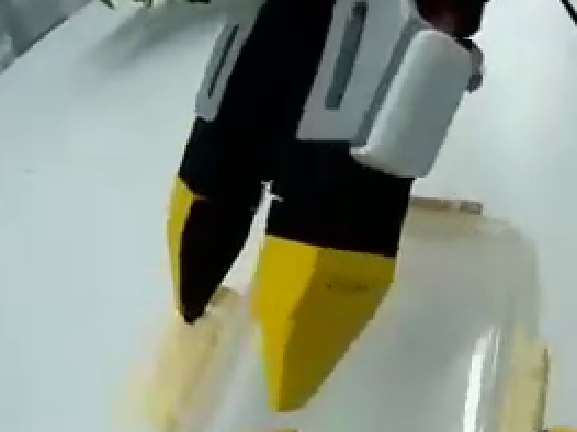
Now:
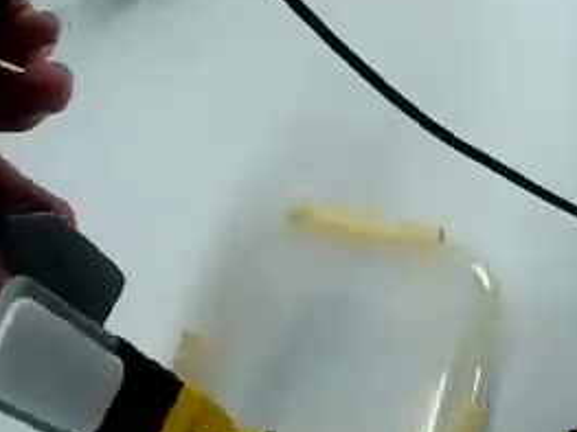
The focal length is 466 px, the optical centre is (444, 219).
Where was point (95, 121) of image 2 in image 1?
[106, 153]
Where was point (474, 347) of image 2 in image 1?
[510, 331]
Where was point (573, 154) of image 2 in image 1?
out of view
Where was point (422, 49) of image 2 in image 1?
hidden
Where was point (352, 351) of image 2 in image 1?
[386, 343]
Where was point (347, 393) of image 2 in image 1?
[384, 383]
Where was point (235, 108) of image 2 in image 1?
hidden
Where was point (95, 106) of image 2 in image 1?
[105, 141]
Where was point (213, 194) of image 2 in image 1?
hidden
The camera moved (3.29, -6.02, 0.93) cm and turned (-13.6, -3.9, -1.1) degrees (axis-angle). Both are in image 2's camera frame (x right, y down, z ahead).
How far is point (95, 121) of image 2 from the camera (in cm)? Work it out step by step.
Match in image 1: (106, 153)
Lens distortion: too large to triangulate
Depth by eye ≈ 34.1 cm
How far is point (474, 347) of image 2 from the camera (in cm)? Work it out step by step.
Match in image 1: (510, 331)
Lens distortion: small
Without the rotation = (510, 331) rotated by (13.6, 3.9, 1.1) degrees = (539, 220)
Disparity in y = 220 - 347 = -127 px
Pixels from centre = 220 - 219 = 1 px
Depth = (focal length * move down - pixels from centre * move ahead) / disparity = (466 * (-6.02) - 1 * 0.93) / (-127) = (-2805.32 - 0.93) / (-127) = -2806.25 / (-127) = 22.1 cm
